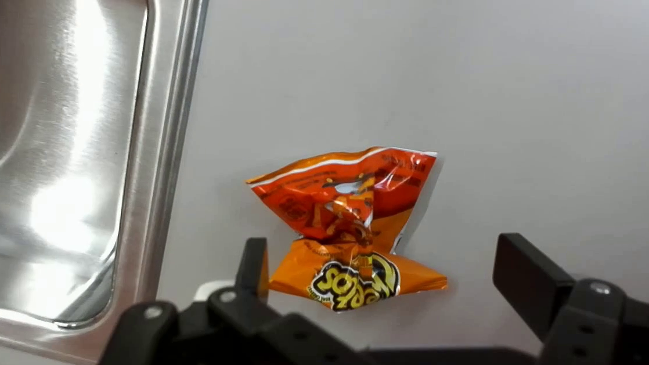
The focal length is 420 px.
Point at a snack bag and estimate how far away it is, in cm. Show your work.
Pixel: (342, 195)
Edge pixels: (338, 152), (371, 302)
Apparent span = sqrt((371 - 338)^2 + (302 - 152)^2) = 154 px
Physical span: about 9.2 cm
Depth = focal length * physical span / apparent span = 420 * 9.2 / 154 = 25.1 cm
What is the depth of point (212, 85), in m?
0.273
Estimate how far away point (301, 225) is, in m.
0.264
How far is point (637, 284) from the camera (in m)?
0.303
